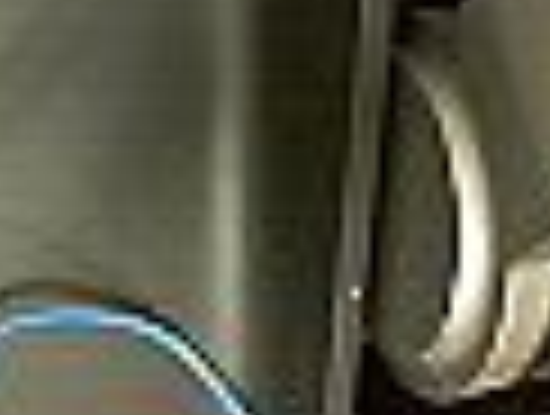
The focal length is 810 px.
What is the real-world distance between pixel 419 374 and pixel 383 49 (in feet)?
0.33

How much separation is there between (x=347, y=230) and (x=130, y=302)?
75 millimetres

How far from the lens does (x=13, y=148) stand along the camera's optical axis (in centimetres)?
25.1

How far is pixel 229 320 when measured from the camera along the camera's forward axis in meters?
0.28

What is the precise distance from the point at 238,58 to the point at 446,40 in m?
0.07

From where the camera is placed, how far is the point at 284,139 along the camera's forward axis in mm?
261

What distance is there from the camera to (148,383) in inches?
11.22

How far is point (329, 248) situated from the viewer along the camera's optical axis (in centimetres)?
26.1

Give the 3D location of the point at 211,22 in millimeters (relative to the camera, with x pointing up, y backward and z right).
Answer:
(58, -258, -19)

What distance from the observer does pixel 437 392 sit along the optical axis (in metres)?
0.25

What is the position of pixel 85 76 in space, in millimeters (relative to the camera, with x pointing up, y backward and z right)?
(39, -251, -55)

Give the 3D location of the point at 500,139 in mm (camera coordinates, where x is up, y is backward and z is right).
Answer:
(18, -206, 59)

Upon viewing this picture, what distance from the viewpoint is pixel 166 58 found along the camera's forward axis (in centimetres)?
25.7

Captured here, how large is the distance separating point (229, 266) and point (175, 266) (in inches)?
0.69

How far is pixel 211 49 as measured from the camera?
260 mm

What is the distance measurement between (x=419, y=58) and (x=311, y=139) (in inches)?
1.71

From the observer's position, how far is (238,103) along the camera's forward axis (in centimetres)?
26.4

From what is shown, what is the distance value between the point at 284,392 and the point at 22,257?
0.10 meters
